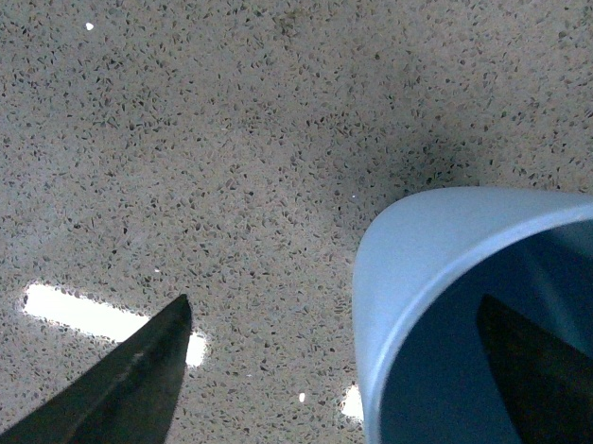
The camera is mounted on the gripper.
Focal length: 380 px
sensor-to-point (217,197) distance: 17.1 cm
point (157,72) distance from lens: 16.7 cm
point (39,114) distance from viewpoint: 17.3 cm
